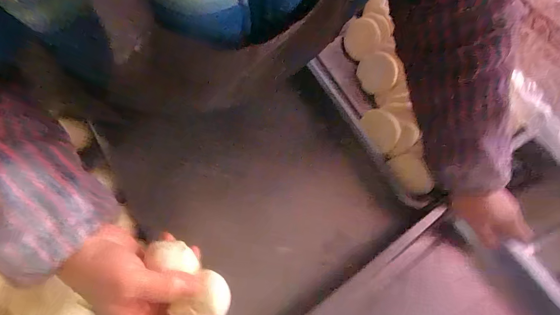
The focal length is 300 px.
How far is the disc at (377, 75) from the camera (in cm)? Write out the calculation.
Opposite edges: (377, 51), (377, 94)
Physical span ≈ 7.4 cm
Span in pixels = 94 − 51 = 43 px
Distance = focal length × physical span / span in pixels = 300 × 7.4 / 43 = 51.6 cm
